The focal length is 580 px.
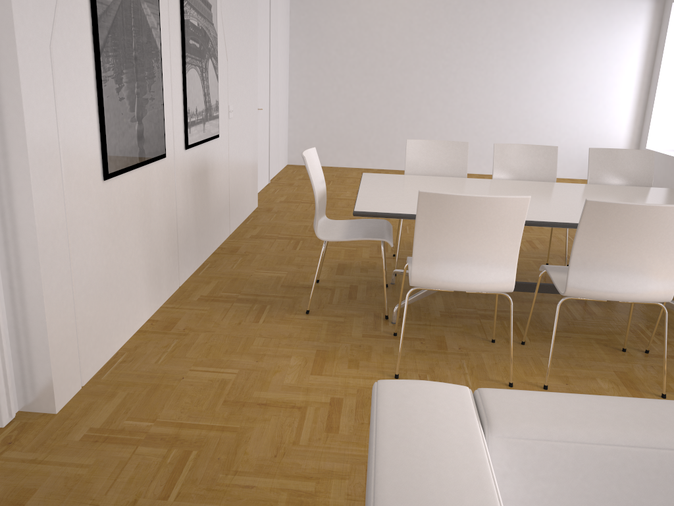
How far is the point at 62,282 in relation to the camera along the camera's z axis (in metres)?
2.40

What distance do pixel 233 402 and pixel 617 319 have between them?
2423 mm

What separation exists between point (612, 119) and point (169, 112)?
7.12m

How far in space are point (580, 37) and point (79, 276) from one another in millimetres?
7847

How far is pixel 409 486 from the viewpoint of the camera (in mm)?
806

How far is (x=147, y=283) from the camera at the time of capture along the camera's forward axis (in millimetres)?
3302

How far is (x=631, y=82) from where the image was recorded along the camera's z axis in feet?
27.2

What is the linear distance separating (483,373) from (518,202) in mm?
911

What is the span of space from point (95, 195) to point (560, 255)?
371cm

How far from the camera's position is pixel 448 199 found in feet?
8.12

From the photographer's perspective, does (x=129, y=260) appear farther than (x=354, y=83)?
No

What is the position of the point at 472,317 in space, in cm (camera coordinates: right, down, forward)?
(82, 46, 355)

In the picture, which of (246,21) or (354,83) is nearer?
(246,21)

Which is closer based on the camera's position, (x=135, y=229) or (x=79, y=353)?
(x=79, y=353)

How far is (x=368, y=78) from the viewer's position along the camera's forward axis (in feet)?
28.1

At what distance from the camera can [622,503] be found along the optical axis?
939mm

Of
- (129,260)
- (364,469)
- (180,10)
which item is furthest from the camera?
(180,10)

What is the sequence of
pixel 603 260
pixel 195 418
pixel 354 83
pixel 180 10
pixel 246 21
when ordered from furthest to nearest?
pixel 354 83 > pixel 246 21 > pixel 180 10 > pixel 603 260 > pixel 195 418

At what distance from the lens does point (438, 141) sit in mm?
4474

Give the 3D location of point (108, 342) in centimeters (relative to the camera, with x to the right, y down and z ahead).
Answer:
(-112, 50, 286)

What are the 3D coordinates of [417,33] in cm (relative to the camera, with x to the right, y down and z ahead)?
(115, -296, 835)

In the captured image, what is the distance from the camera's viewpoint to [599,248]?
2557 mm

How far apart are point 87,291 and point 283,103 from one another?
614 cm
